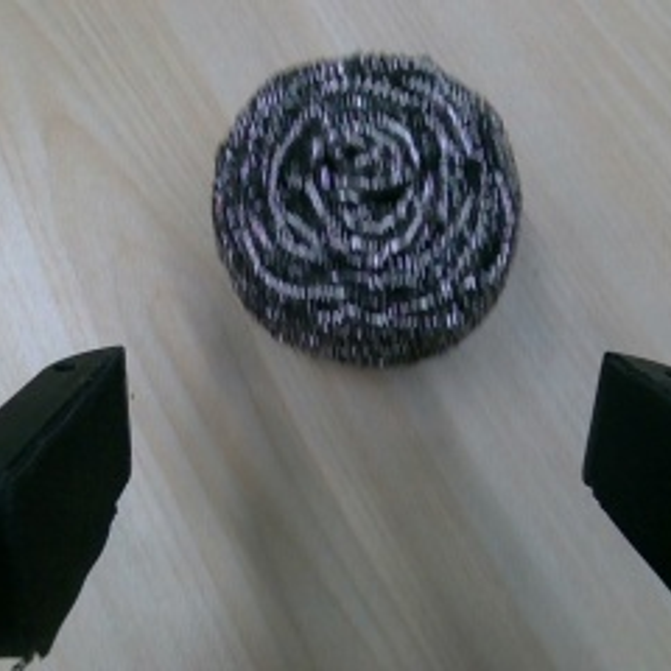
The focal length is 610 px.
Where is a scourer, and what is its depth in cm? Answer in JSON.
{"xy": [367, 208], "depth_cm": 10.4}
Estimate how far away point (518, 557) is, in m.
0.13
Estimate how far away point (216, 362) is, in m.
0.14
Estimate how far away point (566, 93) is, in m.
0.15
